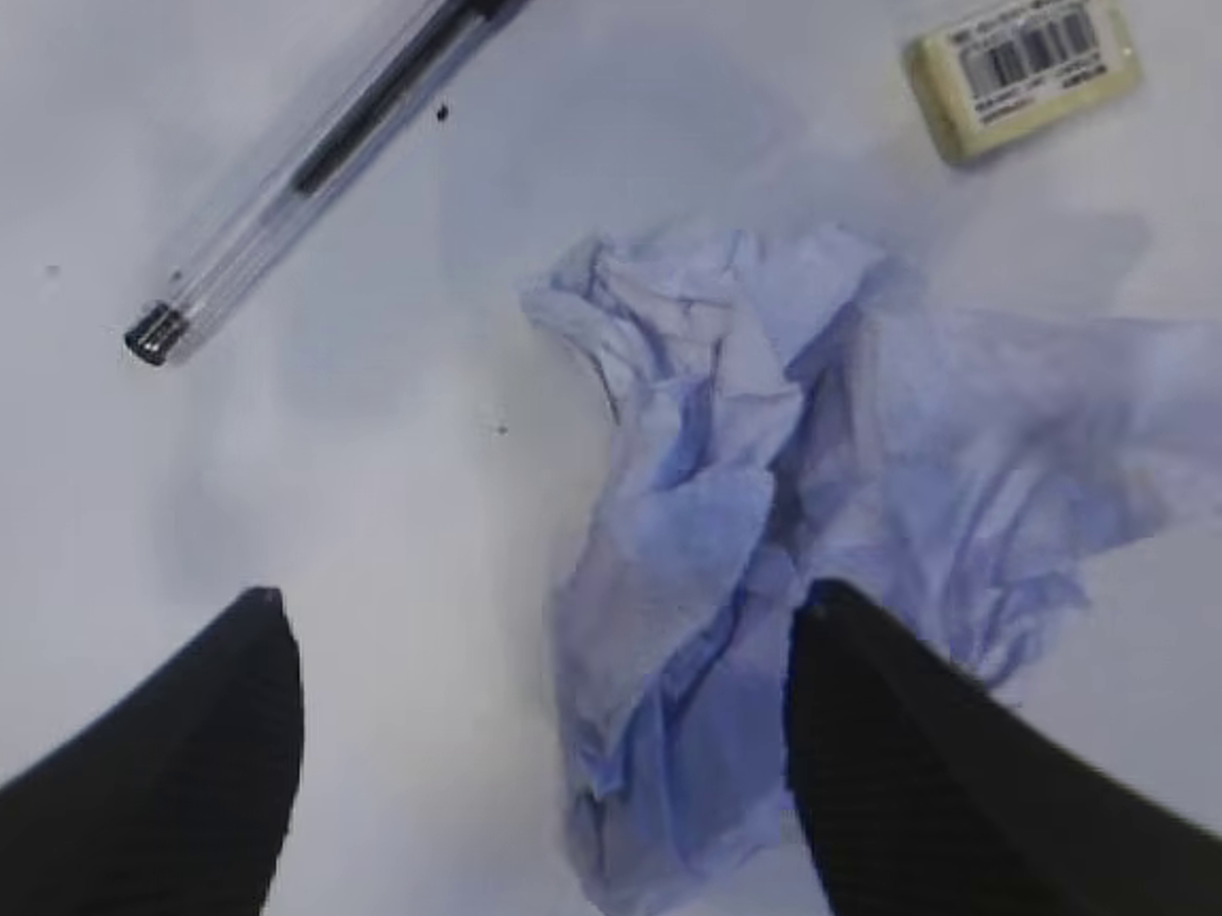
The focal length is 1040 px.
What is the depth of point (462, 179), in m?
0.189
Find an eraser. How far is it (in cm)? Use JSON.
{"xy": [1023, 58], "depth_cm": 17.5}
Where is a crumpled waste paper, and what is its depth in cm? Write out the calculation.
Position in the image: (821, 523)
Opposite edges: (567, 581), (1149, 535)
Span in pixels = √((1149 - 567)² + (581 - 535)²) = 584 px
True span ≈ 8.5 cm
Distance = focal length × true span / span in pixels = 1040 × 8.5 / 584 = 15.1 cm
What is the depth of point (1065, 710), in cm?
19.8
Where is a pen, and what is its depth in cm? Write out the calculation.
Position in the image: (321, 137)
Opposite edges: (316, 83), (384, 150)
Span in pixels = √((384 - 316)² + (150 - 83)²) = 95 px
True span ≈ 1.7 cm
Distance = focal length × true span / span in pixels = 1040 × 1.7 / 95 = 18.6 cm
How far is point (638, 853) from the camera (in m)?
0.156
